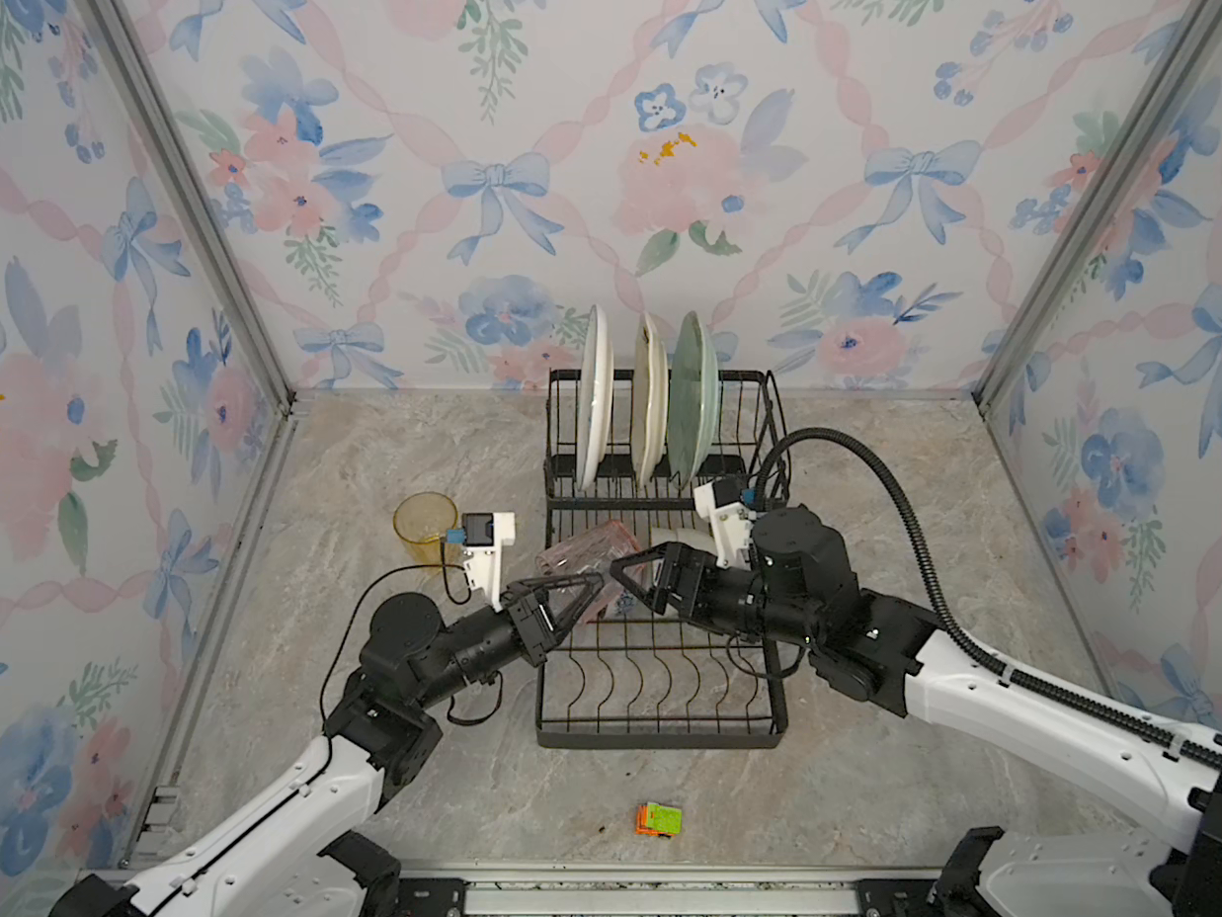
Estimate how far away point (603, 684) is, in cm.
91.6
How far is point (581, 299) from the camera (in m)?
1.125
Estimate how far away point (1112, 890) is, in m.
0.520
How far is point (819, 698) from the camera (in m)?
0.908
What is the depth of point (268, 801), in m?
0.519
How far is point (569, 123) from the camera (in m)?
0.930
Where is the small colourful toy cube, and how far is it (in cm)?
(651, 818), 79.3 cm
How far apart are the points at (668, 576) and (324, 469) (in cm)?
67.6
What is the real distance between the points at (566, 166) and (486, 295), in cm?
24.1
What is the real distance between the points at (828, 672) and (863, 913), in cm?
35.1
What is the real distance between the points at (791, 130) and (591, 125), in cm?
25.4
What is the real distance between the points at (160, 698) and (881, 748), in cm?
89.2
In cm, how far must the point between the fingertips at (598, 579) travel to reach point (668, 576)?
8.9
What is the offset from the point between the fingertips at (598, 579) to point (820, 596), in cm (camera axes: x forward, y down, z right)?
-13.9, -0.7, 17.5
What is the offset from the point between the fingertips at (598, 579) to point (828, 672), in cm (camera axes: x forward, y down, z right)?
-13.9, 5.3, 18.1
